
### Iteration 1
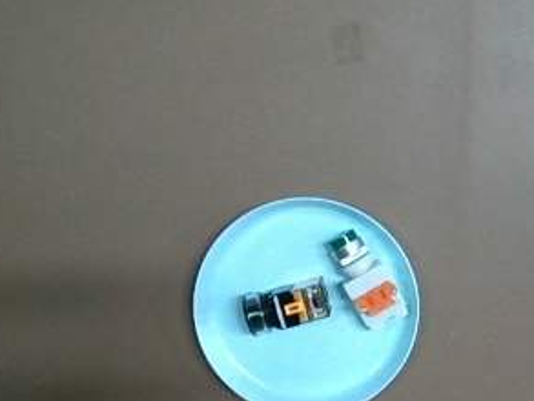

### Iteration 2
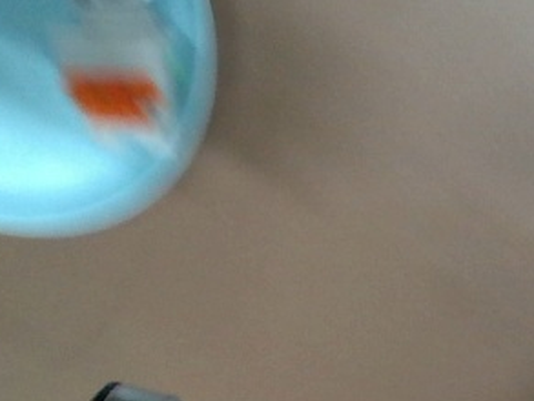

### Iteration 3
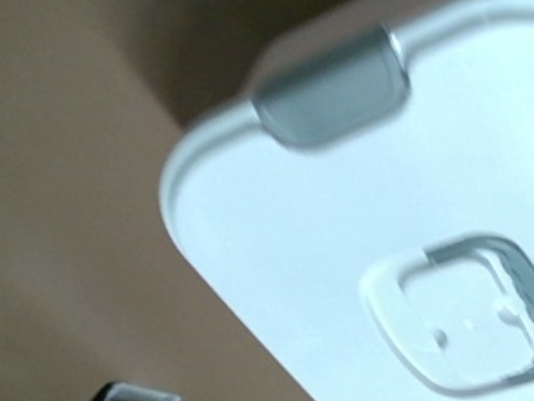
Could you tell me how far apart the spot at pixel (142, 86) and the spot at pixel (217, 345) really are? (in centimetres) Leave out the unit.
25.9

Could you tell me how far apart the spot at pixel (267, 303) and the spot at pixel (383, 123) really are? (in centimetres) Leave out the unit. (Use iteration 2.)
11.3

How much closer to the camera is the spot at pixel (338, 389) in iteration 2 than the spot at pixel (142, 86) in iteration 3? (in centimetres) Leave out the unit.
11.5

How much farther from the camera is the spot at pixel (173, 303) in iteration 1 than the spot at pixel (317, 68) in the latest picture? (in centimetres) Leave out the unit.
29.4

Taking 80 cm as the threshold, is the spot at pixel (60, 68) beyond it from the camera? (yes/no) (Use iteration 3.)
no

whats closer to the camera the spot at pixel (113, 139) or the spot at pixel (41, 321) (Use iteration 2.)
spot at pixel (113, 139)

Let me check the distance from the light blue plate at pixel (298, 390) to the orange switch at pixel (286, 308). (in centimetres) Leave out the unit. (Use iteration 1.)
8.4

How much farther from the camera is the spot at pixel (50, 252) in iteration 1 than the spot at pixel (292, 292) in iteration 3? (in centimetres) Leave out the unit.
22.9

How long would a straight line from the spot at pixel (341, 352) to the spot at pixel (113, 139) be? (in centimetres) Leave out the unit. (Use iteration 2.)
15.5

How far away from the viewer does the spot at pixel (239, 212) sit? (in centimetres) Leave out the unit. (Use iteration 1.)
58.7

